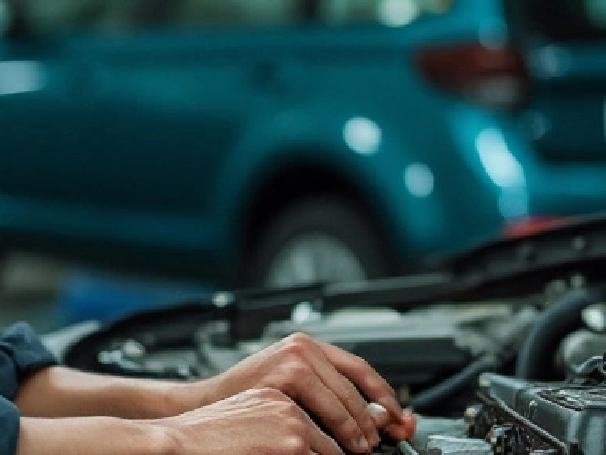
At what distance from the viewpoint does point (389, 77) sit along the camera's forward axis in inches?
191

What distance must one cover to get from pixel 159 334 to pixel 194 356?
9 centimetres

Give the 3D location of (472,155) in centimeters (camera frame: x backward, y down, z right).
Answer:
(-460, -19, 44)

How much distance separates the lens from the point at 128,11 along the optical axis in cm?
577

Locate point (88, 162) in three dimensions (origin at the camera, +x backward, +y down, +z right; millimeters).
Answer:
(-5812, -216, -717)

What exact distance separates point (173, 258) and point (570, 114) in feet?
4.87

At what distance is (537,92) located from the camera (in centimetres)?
467

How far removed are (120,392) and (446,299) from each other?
0.74m

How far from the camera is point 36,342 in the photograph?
2.09 m

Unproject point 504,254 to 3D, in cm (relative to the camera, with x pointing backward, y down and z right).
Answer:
(-251, 4, 29)

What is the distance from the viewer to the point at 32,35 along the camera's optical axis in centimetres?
603

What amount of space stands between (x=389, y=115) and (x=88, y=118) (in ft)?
4.41

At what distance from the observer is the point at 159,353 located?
2519 millimetres

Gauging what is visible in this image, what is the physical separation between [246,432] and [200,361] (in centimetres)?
79

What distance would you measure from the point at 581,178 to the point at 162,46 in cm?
157

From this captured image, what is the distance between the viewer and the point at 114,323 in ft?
8.18

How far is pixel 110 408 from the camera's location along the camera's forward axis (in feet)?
6.55

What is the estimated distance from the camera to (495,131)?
4.62 meters
